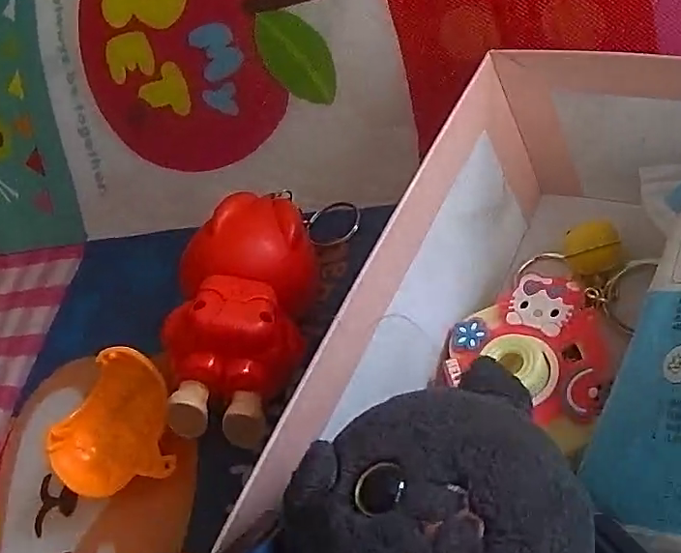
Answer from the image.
What's the straight distance from the point at (281, 467) over to the point at (162, 6)?
A) 10.8 centimeters B) 23.1 centimeters
=> B
Which of the point at (677, 198) and the point at (410, 522) is at the front, depth-wise?
A) the point at (677, 198) B) the point at (410, 522)
=> B
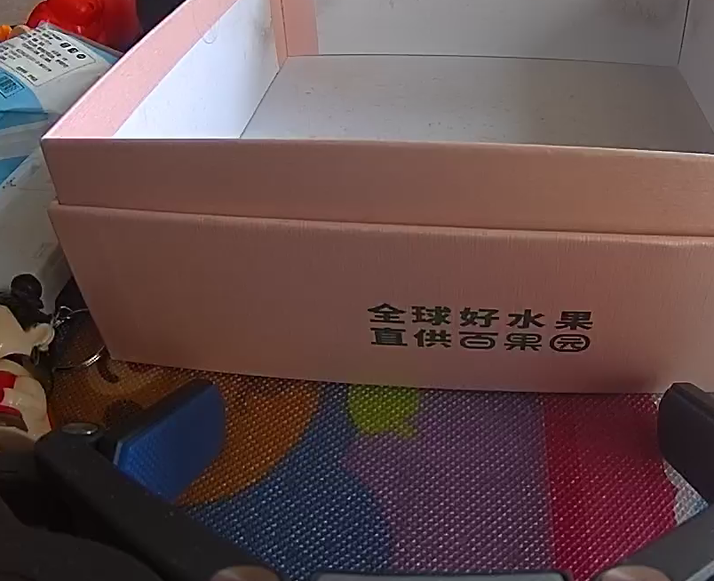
What's the straight distance from the point at (142, 521) over to the point at (269, 512)?
A) 14.4 centimeters B) 7.2 centimeters
=> B
Which of the point at (104, 411) and the point at (142, 521) is at the front, depth-wise?
A) the point at (104, 411) B) the point at (142, 521)
=> B
